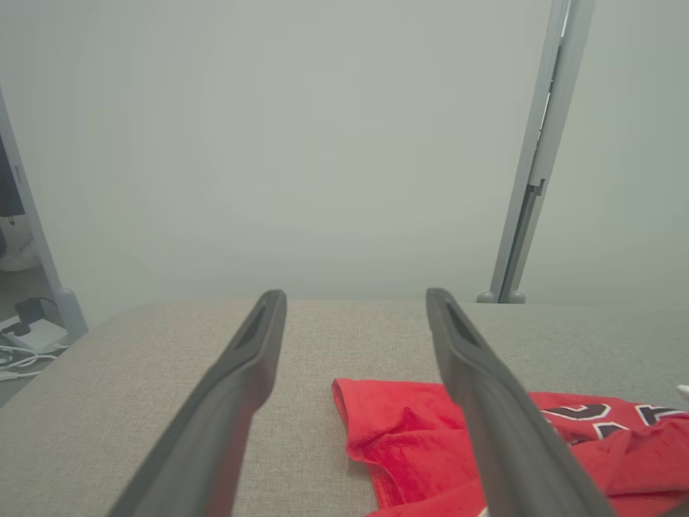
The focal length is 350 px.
depth of the surface at (x=458, y=187) ... 28.1 inches
the surface at (x=59, y=480) depth value ... 10.0 inches
the surface at (x=243, y=379) range from camera ... 2.9 inches
point-to-point distance the surface at (x=458, y=187)–the surface at (x=166, y=205) ... 23.1 inches
viewer distance to the surface at (x=166, y=205) ... 28.4 inches
the surface at (x=517, y=286) depth estimate ... 32.0 inches
